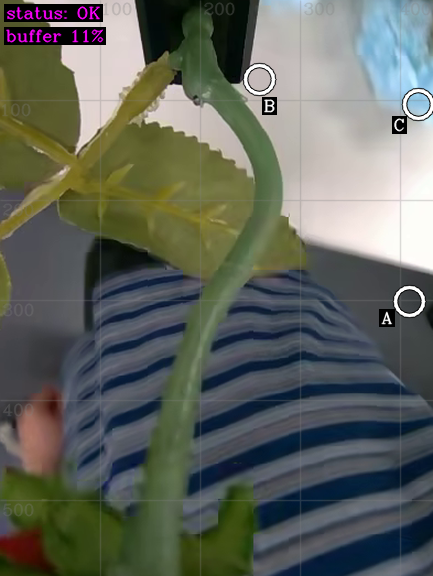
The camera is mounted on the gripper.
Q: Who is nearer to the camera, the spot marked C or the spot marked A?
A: spot marked C
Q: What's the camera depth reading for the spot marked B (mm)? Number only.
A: 454
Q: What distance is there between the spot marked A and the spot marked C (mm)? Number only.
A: 1387
